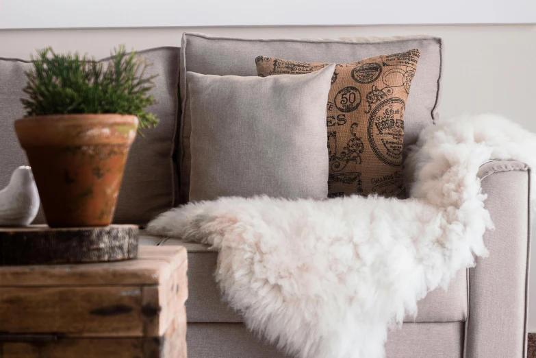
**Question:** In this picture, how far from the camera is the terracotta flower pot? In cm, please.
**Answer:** ~124 cm.

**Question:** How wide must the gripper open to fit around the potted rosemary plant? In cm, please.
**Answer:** ~22 cm.

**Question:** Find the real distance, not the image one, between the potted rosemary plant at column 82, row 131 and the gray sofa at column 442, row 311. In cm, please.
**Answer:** ~91 cm.

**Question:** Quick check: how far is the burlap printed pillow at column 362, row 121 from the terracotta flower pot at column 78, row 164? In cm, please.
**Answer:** ~107 cm.

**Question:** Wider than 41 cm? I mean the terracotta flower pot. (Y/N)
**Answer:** N.

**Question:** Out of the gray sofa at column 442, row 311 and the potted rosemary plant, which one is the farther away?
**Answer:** The gray sofa.

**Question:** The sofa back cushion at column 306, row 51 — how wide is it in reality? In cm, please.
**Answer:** ~78 cm.

